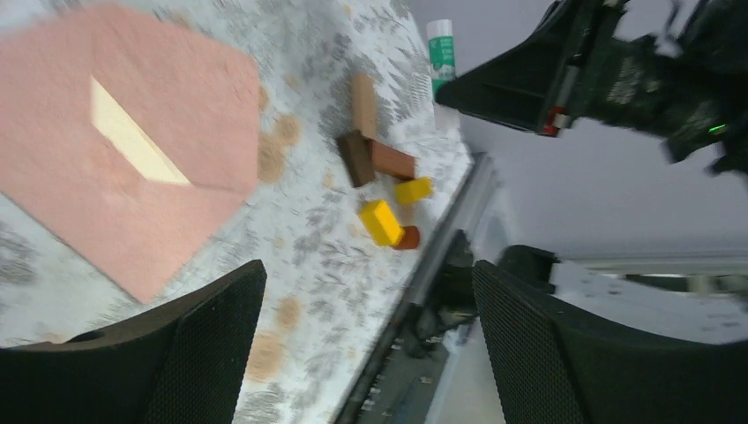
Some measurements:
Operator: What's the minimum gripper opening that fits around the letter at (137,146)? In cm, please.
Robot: Approximately 2.1 centimeters
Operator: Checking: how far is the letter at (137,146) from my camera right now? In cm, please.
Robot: Approximately 25.7 centimeters
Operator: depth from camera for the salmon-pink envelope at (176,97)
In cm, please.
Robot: Approximately 28.0 centimeters
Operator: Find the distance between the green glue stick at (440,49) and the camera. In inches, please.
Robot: Approximately 11.2 inches
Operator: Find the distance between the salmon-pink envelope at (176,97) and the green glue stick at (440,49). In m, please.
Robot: Approximately 0.200 meters
